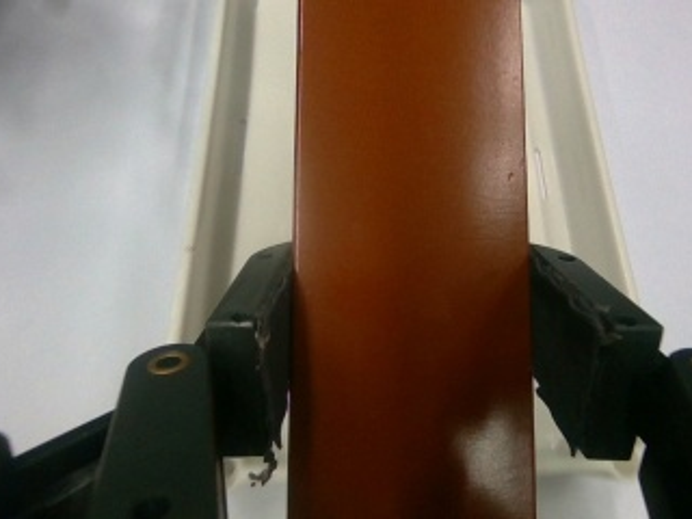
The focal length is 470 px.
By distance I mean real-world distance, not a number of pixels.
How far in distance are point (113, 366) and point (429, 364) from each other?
0.178 metres

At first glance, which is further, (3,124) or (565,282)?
(3,124)

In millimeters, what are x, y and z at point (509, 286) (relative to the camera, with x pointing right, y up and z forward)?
(29, -5, 82)

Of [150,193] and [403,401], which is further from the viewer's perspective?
[150,193]

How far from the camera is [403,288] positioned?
8.0 cm

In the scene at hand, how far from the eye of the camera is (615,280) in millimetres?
225

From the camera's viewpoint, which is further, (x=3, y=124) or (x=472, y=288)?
(x=3, y=124)

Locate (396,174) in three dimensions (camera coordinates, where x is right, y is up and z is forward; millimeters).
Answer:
(9, 15, 82)

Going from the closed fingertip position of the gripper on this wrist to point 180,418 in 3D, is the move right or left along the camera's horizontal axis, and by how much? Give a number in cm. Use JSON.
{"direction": "left", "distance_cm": 3.2}

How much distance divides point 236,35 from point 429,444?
259 millimetres

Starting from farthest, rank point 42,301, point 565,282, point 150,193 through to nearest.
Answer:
point 150,193, point 42,301, point 565,282

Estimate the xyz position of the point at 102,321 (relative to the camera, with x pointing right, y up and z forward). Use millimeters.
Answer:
(-110, -28, 216)

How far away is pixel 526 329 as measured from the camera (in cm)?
8.1

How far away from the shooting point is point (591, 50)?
32.7 cm

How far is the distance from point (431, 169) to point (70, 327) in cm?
19.6

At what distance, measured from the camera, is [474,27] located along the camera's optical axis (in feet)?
0.282

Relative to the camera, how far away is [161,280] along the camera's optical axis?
0.742ft

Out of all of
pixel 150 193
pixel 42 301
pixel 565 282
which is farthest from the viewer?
pixel 150 193

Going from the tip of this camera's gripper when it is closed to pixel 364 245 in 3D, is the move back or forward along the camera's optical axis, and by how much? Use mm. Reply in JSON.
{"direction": "back", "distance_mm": 31}

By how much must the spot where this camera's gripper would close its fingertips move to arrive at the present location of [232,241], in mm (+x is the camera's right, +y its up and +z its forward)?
(-69, 16, 123)

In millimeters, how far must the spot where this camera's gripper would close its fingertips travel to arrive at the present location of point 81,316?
169

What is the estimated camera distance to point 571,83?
26.7cm

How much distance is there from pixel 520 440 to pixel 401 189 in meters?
0.047

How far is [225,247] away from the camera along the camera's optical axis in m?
0.232

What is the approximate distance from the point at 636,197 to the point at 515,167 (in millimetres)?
257

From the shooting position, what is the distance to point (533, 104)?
0.962 ft
